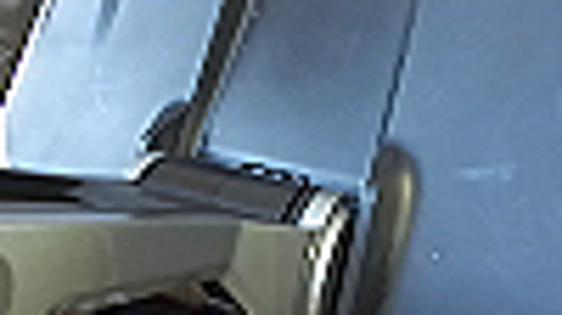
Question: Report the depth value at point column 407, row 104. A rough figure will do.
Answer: That's 43 cm.

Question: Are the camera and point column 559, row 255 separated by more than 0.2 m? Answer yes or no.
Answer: yes

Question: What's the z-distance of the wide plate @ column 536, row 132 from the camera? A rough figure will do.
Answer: Roughly 39 cm from the viewpoint.

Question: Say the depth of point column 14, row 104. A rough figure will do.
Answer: It's 57 cm away.

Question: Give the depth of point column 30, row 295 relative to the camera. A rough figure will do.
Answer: Close to 14 cm.

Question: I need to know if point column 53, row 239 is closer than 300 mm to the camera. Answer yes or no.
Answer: yes

